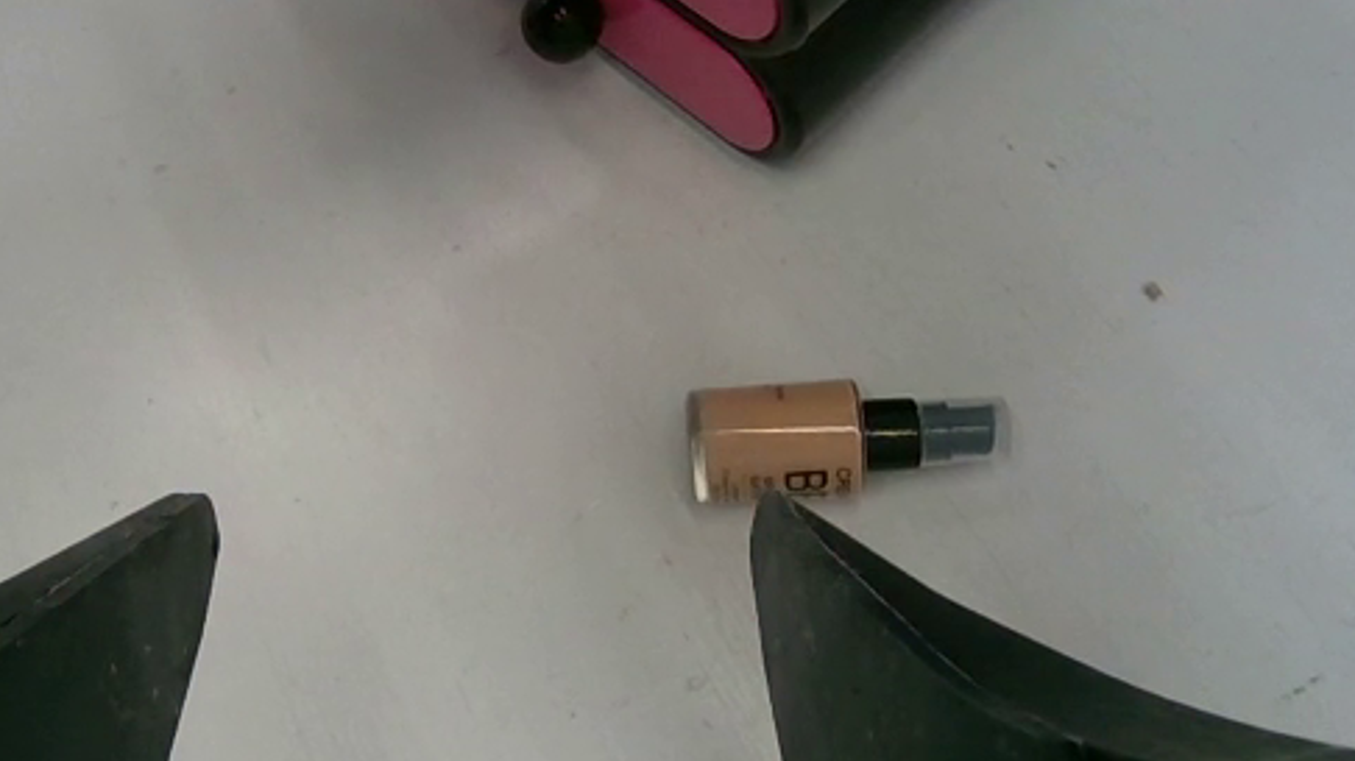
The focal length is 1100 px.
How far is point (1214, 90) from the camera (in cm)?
37.5
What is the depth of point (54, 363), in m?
0.430
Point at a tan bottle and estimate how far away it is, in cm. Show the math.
Pixel: (779, 444)
Endpoints: (688, 448), (1003, 426)
Size in pixels = sqrt((1003 - 688)**2 + (448 - 426)**2) = 316 px
Physical size ~ 9.4 cm
Depth = focal length * physical size / size in pixels = 1100 * 9.4 / 316 = 32.7 cm
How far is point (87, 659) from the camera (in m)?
0.107
